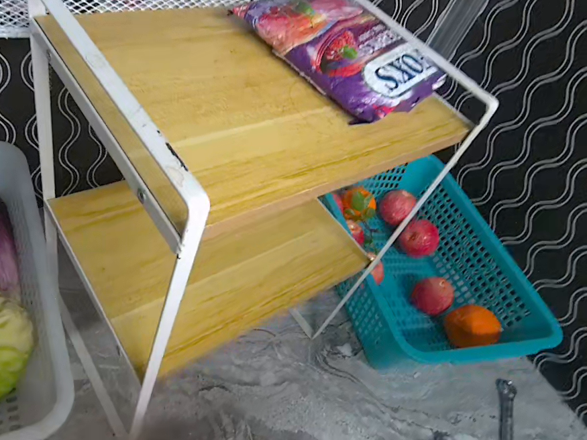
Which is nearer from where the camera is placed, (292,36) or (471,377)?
(292,36)

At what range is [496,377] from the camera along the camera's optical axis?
72.2cm

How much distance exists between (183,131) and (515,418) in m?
0.632

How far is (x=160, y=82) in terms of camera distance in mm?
292

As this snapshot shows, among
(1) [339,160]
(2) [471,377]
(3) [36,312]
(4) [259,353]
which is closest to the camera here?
(1) [339,160]

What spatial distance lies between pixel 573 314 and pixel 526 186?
192 mm

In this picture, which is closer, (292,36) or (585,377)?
(292,36)

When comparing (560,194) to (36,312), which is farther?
(560,194)

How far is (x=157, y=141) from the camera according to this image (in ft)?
0.708

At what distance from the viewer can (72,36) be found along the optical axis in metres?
0.246

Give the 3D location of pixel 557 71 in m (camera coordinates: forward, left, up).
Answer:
(0.747, -0.363, 0.196)

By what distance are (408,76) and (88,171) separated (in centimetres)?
46.2

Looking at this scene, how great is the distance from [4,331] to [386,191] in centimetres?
66.8

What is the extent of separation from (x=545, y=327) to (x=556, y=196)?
197 millimetres

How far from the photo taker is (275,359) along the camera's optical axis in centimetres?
58.6

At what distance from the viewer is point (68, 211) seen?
0.402 m

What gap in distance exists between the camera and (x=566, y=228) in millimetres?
760

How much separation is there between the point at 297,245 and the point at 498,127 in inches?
19.04

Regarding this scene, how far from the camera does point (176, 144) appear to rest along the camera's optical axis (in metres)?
0.258

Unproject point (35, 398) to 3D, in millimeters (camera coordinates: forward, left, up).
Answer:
(385, 248, -161)

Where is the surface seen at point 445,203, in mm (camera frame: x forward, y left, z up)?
(817, -238, 23)

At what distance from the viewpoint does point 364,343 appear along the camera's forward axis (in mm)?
646

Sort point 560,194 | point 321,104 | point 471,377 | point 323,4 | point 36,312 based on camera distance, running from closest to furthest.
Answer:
1. point 321,104
2. point 323,4
3. point 36,312
4. point 471,377
5. point 560,194
